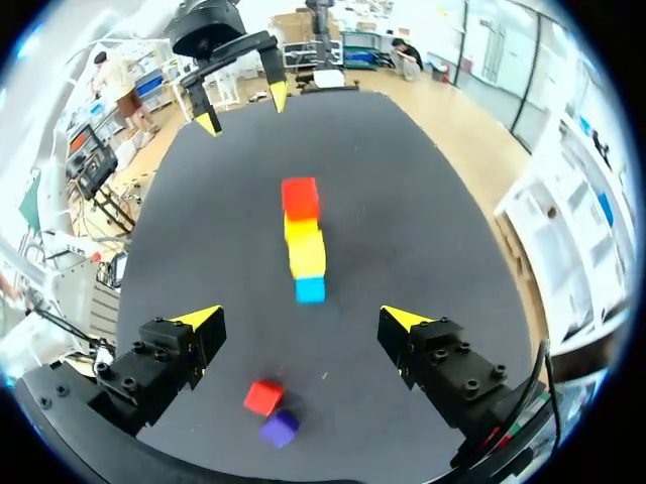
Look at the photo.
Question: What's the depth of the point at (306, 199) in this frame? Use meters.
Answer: 0.183 m

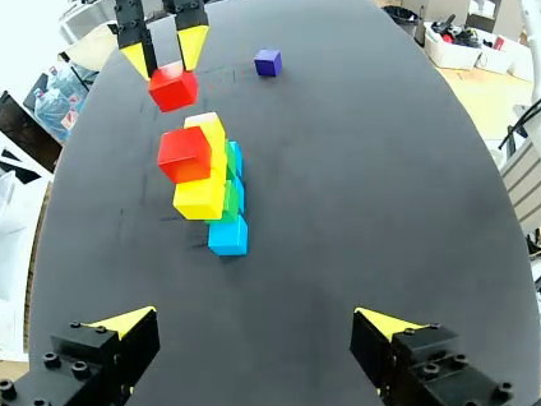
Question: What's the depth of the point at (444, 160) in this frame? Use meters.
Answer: 0.275 m

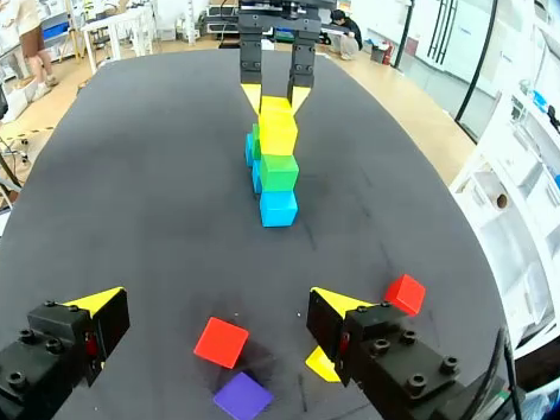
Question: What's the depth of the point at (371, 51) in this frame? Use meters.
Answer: 3.536 m

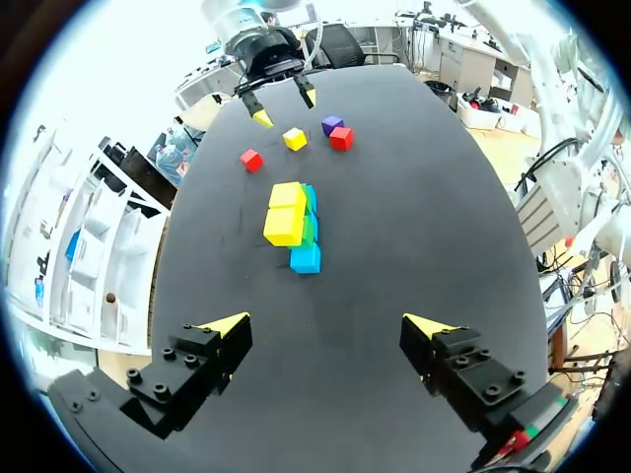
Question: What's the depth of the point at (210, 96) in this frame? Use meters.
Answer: 1.058 m

